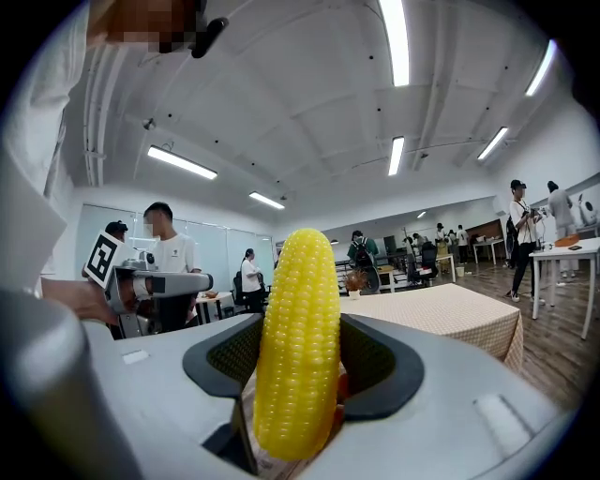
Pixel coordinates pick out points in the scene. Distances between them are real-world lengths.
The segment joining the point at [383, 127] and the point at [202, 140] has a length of 3.65 m.
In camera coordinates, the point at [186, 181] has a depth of 2.68 m.
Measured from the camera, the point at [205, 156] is 2.43 m away.
